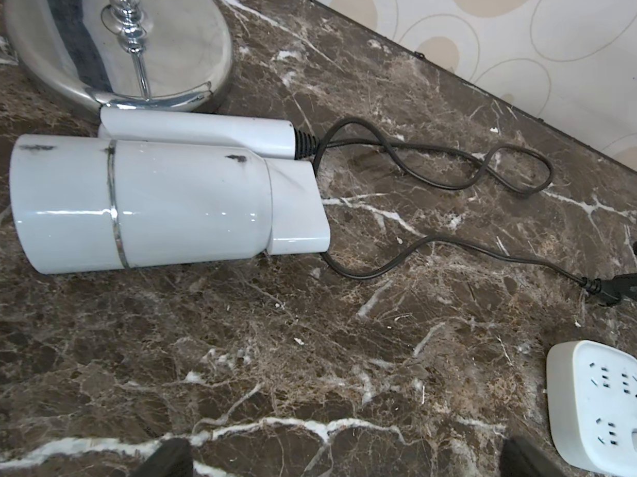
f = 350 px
Going by the hand-eye camera, the hand must shift toward the white dryer seen at column 153, row 205 up.
The stand seen at column 120, row 33 lies roughly 11.7 inches from the fingertips.
Measured along the approach axis, the fingertips are short of the white dryer seen at column 153, row 205 by 4.2 inches.
The side-to-side move that centers the gripper on the white dryer seen at column 153, row 205 is 3.8 inches left.
